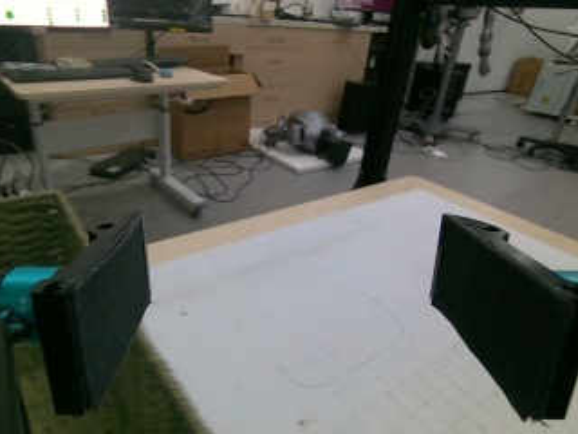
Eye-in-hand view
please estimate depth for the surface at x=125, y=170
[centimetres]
219.2

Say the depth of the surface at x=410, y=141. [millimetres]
3337

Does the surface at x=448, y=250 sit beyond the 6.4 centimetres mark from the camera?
yes

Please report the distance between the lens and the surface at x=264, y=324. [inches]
15.3

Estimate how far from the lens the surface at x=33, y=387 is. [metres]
0.287

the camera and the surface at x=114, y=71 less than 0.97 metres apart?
no

